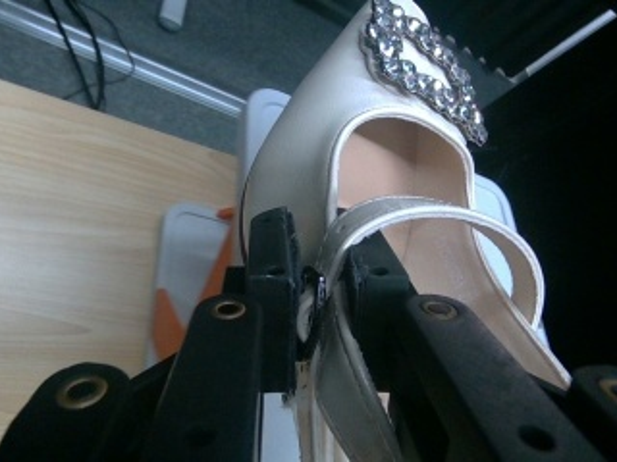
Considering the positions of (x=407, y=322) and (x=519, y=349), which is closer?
(x=407, y=322)

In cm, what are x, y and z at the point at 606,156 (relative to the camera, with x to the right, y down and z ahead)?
(80.0, -20.1, 120.3)

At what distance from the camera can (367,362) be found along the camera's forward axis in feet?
0.272

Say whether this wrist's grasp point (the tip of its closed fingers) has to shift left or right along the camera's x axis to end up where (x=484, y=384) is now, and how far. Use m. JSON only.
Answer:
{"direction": "right", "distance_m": 0.024}

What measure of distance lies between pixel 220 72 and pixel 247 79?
9.7 cm

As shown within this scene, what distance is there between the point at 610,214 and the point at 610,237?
0.203 ft

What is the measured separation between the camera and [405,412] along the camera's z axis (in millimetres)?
72

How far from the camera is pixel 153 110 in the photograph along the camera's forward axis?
43.59 inches

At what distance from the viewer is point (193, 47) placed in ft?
4.126

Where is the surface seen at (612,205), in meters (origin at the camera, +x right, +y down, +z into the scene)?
(0.802, -0.070, 1.185)

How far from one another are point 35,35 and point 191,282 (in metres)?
1.026

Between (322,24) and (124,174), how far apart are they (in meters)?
1.599

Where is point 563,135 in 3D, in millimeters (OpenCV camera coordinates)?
(745, -281, 1295)

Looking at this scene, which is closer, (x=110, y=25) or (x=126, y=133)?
(x=126, y=133)

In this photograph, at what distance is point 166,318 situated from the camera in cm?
29.1

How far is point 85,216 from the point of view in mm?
324

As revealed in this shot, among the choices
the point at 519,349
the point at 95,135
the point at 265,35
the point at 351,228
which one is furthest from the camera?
the point at 265,35

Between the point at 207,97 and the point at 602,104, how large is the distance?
3.595ft

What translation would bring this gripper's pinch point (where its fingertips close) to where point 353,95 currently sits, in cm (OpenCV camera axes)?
(1.4, -4.9, 1.9)

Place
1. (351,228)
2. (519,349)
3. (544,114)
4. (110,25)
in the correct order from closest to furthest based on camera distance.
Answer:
(351,228) < (519,349) < (110,25) < (544,114)

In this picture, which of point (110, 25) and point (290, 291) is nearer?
point (290, 291)

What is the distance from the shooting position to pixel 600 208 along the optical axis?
120.7 centimetres

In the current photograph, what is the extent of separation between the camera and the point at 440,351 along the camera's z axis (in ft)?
0.209

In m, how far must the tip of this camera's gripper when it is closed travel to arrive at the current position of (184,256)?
0.262

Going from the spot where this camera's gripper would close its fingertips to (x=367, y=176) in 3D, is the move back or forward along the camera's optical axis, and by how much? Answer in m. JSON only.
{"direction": "forward", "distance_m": 0.061}

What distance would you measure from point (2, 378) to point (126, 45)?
1.104 meters

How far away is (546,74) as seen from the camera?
132.3 cm
